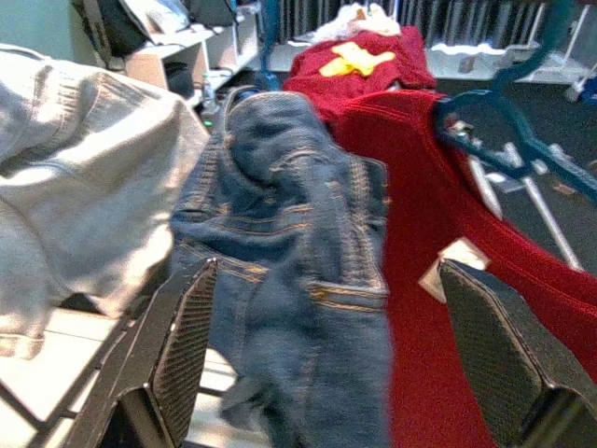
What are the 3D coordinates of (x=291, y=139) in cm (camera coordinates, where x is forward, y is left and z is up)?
(21.6, 0.5, 4.6)

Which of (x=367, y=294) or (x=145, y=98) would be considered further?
(x=145, y=98)

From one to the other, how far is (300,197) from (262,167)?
0.124ft

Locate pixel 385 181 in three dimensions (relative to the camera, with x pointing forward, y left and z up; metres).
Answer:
(0.224, -0.051, 0.023)

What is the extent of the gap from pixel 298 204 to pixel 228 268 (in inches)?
2.64

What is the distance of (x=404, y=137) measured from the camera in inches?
10.38

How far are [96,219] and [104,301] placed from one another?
8.8cm

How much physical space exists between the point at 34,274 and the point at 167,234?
118 mm

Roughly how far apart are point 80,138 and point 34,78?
0.050 meters

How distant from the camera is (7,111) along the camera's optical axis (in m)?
0.259

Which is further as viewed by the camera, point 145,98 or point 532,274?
point 145,98

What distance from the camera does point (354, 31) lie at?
1.519 m

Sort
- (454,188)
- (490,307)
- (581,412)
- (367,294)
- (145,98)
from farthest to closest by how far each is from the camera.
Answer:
(145,98) > (454,188) > (367,294) > (490,307) > (581,412)

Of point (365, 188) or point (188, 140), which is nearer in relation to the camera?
point (365, 188)

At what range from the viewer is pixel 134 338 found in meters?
0.076

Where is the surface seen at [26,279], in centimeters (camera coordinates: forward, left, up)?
(31.9, 23.3, -5.1)

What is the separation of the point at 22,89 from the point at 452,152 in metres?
0.301

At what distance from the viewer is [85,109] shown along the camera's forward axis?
0.296m

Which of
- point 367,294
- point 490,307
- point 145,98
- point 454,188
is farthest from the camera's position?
point 145,98

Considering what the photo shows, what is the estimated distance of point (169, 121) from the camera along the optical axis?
0.347 metres

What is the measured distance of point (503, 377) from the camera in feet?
0.261

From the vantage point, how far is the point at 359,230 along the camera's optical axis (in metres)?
0.199

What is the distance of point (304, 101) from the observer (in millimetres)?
233
